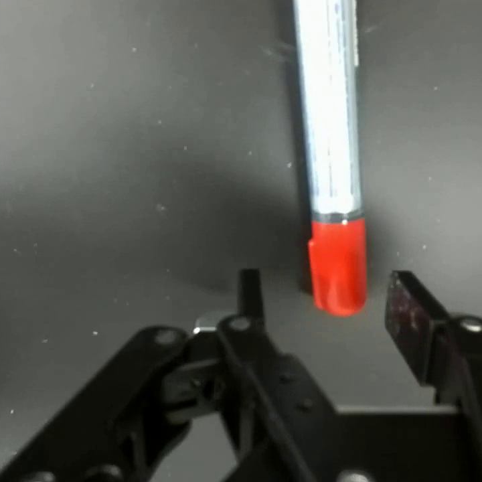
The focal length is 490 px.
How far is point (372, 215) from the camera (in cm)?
18.2
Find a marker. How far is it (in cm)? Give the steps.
Pixel: (327, 34)
Edges: (307, 158), (358, 156)
Apparent size = √((358 − 307)² + (158 − 156)²) = 51 px
True size ≈ 1.6 cm
Distance = focal length × true size / apparent size = 490 × 1.6 / 51 = 15.4 cm
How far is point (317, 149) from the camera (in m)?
0.161
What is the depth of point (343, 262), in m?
0.170
